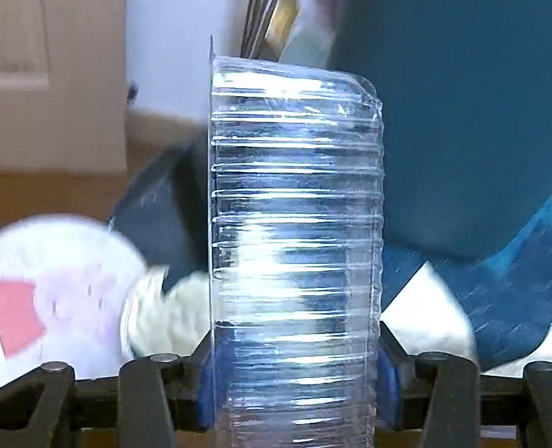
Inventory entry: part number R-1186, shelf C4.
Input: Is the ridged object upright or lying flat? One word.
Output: Upright
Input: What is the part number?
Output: The part number is R-1186.
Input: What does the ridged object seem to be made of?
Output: Clear plastic
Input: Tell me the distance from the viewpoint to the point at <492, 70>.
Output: The point at <492, 70> is at a depth of 26.6 centimetres.
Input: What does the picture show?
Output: A clear, ridged object is held up close between dark gripper fingers, with a blurry background of blue, white and pink items.
